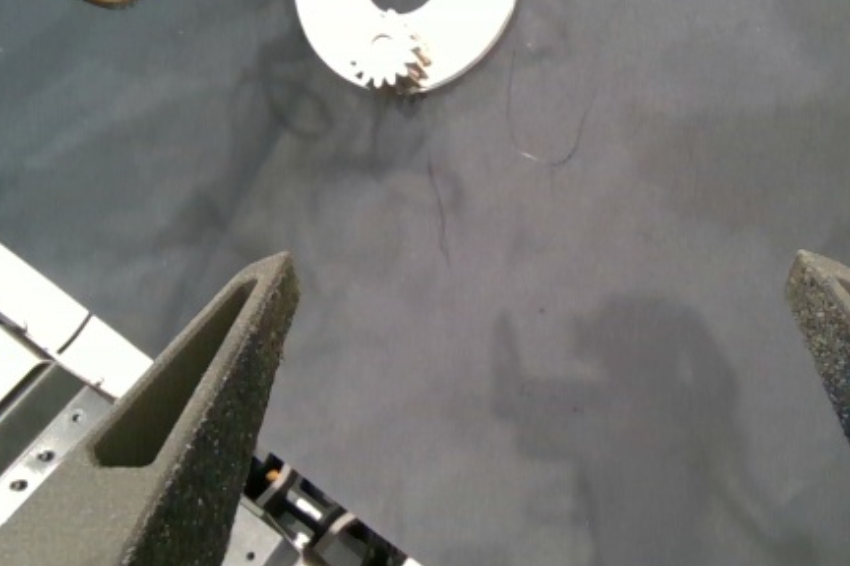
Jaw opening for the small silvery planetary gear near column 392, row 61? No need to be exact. 4 cm.
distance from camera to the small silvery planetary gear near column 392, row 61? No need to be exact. 36 cm.
